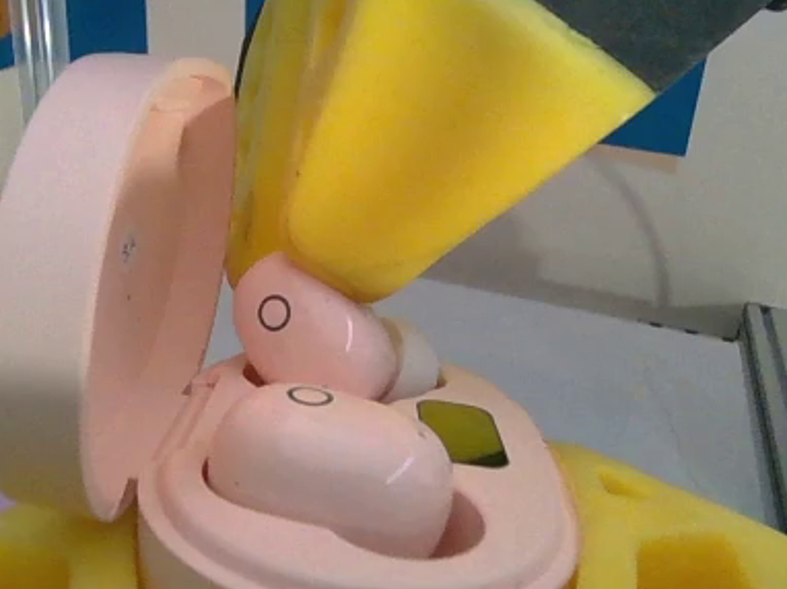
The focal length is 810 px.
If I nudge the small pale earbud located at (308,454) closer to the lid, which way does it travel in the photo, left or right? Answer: left
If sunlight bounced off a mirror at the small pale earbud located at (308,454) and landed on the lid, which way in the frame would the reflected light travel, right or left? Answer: left
